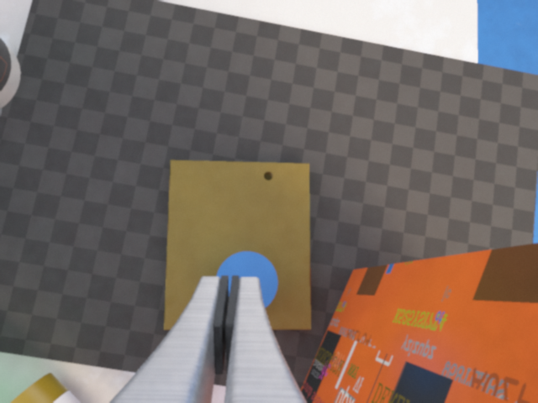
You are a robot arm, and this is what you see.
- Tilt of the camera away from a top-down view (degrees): 11
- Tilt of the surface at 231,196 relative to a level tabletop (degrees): 0
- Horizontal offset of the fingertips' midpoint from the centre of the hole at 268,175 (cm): 8.2
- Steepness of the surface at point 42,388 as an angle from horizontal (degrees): 64
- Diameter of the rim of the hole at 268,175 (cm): 0.6
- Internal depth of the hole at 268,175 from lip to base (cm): 0.8
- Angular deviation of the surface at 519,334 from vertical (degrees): 0
